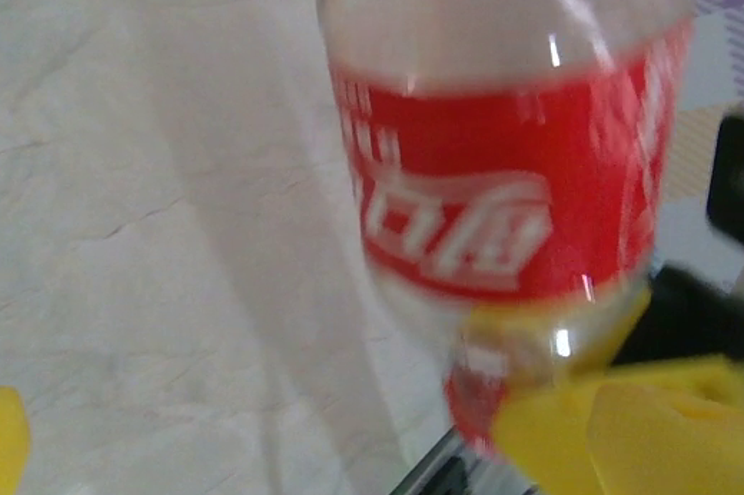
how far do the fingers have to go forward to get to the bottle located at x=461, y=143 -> 1.5 centimeters.
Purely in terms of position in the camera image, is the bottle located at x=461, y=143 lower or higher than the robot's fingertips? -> Higher.
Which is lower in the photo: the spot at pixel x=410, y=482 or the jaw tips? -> The spot at pixel x=410, y=482.
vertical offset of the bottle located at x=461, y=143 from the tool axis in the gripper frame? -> 4.2 centimeters up.
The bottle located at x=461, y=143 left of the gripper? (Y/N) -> N.
